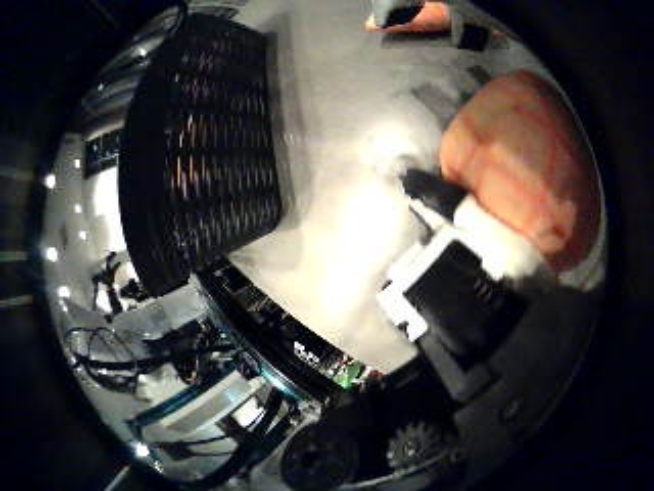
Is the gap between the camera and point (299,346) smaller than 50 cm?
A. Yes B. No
A
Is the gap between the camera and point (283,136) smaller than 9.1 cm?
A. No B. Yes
A
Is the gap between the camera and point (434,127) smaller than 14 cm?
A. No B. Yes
B
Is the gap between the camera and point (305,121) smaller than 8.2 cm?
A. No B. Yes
A
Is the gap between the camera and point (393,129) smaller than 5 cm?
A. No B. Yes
A
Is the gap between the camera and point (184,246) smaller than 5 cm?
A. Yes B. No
B
